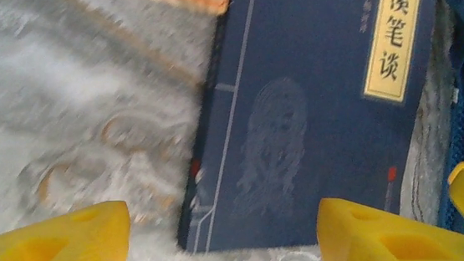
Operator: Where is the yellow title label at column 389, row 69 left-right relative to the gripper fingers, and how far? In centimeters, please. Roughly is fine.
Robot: 9 centimeters right
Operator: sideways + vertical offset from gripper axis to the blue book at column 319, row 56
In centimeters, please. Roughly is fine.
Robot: 5 centimeters right, 2 centimeters up
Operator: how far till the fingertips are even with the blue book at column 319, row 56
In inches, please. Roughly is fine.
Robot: Around 3 inches
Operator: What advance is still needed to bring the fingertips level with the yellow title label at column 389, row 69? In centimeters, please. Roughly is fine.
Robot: Around 10 centimeters
